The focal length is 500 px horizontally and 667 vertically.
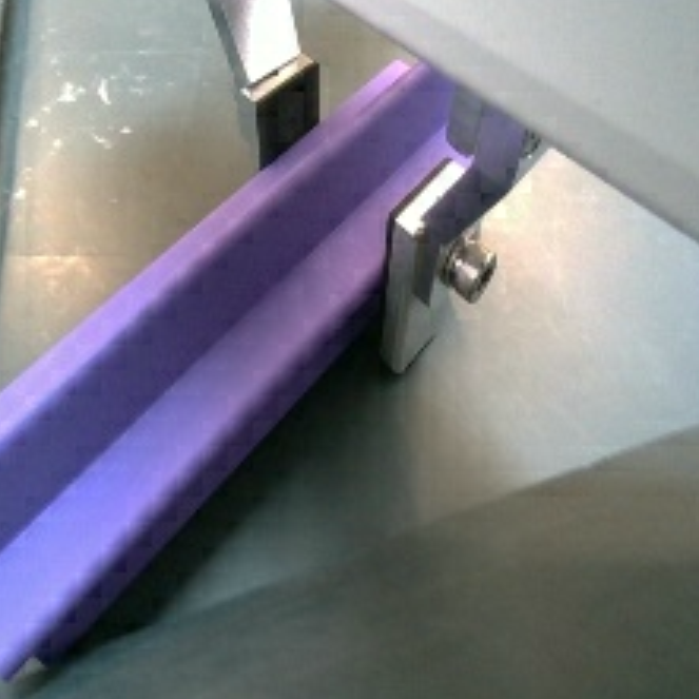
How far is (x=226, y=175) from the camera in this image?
0.181 metres

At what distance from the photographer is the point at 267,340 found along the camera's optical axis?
128mm

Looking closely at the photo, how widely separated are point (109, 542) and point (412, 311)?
0.085m

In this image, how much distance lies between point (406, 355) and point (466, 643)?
0.069 metres

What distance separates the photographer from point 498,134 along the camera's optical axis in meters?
0.116

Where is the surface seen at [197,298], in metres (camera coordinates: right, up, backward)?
(-0.038, 0.009, -0.122)

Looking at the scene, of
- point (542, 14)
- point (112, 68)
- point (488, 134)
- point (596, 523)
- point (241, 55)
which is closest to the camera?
point (542, 14)

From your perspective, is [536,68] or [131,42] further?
[131,42]

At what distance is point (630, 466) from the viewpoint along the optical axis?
0.373 ft

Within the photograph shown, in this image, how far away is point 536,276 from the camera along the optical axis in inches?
6.24

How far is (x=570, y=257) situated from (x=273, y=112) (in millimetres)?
99

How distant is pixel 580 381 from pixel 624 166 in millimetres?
87

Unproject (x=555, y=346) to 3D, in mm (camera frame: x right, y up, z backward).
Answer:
(59, 1, -146)

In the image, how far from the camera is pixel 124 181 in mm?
179

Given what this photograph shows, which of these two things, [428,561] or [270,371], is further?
[270,371]

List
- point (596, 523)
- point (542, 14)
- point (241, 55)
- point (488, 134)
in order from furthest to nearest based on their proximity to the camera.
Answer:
point (241, 55)
point (488, 134)
point (596, 523)
point (542, 14)

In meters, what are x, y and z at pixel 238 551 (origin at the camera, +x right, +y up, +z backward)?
(-0.027, -0.037, -0.117)

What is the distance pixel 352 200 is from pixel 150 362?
0.070m

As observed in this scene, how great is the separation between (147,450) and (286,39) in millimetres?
98

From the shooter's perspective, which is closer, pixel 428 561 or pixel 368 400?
pixel 428 561

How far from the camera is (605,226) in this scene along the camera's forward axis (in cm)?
16.9

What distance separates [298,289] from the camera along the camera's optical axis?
136mm

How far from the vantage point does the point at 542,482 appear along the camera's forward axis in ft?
0.384
